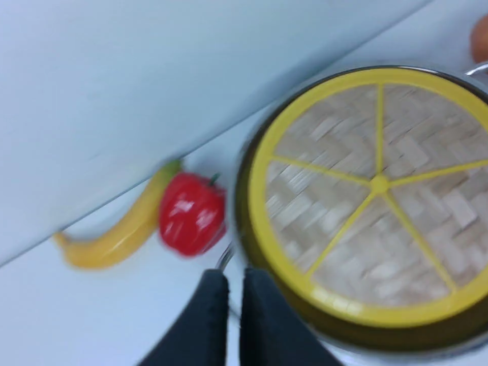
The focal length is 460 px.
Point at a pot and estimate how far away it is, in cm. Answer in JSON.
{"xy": [422, 339], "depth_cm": 36.1}
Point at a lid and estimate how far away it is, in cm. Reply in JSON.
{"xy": [391, 192], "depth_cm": 39.1}
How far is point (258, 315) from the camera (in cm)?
9.0
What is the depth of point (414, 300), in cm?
36.3
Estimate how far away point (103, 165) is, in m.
0.446
